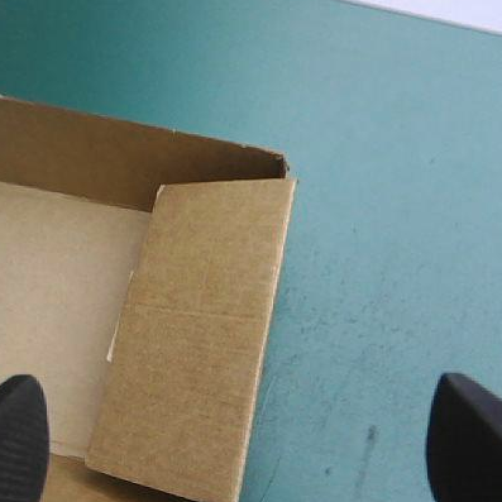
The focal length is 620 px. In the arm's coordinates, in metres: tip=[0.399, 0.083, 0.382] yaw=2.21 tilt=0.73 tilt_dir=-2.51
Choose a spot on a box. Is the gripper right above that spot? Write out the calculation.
Box: pixel (86, 252)
Spot straight below the gripper: (224, 460)
Offset right in the picture ≈ -0.100 m
Offset up in the picture ≈ 0.148 m
Picture right, in the arm's axes = (cos(yaw), sin(yaw)) = (cos(2.21), sin(2.21)) = (-0.597, 0.803)
Picture up, in the arm's axes = (-sin(yaw), cos(yaw)) = (-0.803, -0.597)
Move = offset right × picture right + offset up × picture up = -0.100 × (-0.597, 0.803) + 0.148 × (-0.803, -0.597) = (-0.059, -0.169) m
Goal = tip + move = (0.399, 0.083) + (-0.059, -0.169) = (0.340, -0.086) m
Length of the move = √((-0.059)² + (-0.169)²) = 0.179 m
Lined up (within 0.02 m)? 0.179 ≥ 0.02, so no
